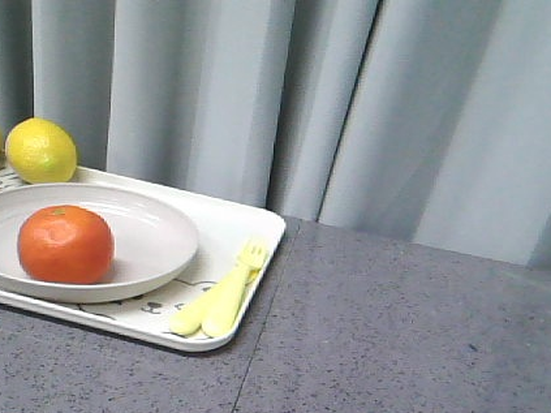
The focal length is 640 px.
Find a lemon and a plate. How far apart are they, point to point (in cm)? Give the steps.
Lemon: pixel (39, 149), depth ≈ 62.7 cm
Plate: pixel (155, 237), depth ≈ 61.0 cm
Offset in the image plane ≈ 14.4 cm
Depth offset = 62.7 − 61.0 = 1.7 cm
Total distance = √(offset in the image plane² + depth offset²) = √(14.4² + 1.7²) = 14.5 cm
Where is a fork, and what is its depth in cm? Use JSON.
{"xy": [219, 319], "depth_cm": 48.4}
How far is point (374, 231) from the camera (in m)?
0.717
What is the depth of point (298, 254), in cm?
62.8
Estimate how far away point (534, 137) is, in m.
0.631
